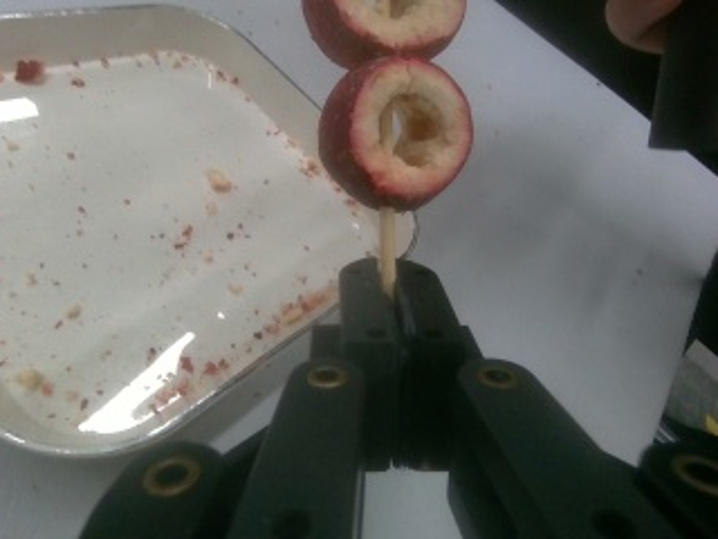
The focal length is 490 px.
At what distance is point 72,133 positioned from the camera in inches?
6.30

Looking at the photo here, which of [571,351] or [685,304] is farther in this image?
[685,304]

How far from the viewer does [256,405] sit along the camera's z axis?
0.447ft

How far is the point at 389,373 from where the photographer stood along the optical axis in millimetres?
79

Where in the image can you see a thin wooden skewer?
(384, 241)

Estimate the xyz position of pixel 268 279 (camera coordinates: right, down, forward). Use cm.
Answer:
(-3.0, 0.3, 16.0)

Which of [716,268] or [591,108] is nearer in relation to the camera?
[716,268]

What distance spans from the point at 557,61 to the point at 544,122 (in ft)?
0.415

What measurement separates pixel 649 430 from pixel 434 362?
16.8cm

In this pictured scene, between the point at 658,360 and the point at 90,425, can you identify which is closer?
the point at 90,425

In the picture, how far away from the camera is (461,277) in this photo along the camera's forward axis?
0.677 feet

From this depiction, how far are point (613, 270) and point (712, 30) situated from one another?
0.466ft

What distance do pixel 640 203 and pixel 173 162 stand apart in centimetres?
29.2

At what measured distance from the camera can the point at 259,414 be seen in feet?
0.445

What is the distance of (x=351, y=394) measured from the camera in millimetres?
67

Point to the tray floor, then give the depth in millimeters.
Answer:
(30, 225), 135 millimeters

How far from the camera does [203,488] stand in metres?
0.053

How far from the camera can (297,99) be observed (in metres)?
0.202

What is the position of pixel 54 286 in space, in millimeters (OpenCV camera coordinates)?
(-83, 5, 128)
